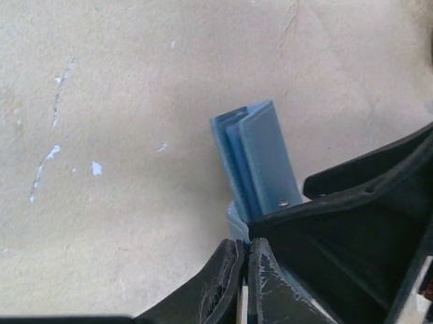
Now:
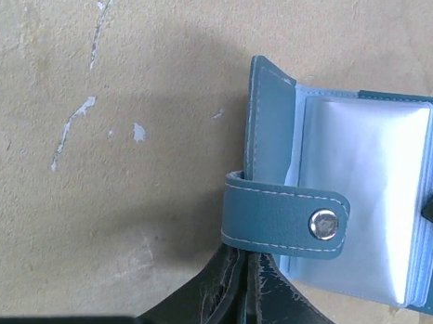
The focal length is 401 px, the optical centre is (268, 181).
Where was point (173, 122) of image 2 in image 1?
[124, 157]
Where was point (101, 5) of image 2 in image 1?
[58, 79]
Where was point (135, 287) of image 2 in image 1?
[104, 288]
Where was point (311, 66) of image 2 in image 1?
[244, 100]
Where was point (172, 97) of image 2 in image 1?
[121, 138]
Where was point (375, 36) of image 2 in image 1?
[306, 67]
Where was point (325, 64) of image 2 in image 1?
[257, 96]
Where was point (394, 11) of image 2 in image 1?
[322, 43]
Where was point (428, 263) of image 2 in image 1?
hidden
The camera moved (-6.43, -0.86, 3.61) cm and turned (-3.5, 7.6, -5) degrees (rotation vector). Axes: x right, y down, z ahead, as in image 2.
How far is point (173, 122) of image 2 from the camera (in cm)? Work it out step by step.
In image 1: (124, 157)
Lens distortion: small
Without the rotation = (124, 157) rotated by (3.5, -7.6, 5) degrees = (63, 114)
Shift in x = 63 - 173 = -110 px
Pixels from centre = 63 - 268 = -205 px
Depth = (focal length · move right - pixels from centre · move ahead) / shift = (401 · (-6.43) - (-205) · 3.61) / (-110) = (-2578.43 - (-740.05)) / (-110) = -1838.38 / (-110) = 16.7 cm
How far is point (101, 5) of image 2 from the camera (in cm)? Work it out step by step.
In image 1: (58, 79)
Lens distortion: small
Without the rotation = (58, 79) rotated by (3.5, -7.6, 5) degrees = (-8, 20)
Shift in x = -8 - 101 = -109 px
Pixels from centre = -8 - 268 = -276 px
Depth = (focal length · move right - pixels from centre · move ahead) / shift = (401 · (-6.43) - (-276) · 3.61) / (-109) = (-2578.43 - (-996.36)) / (-109) = -1582.07 / (-109) = 14.5 cm
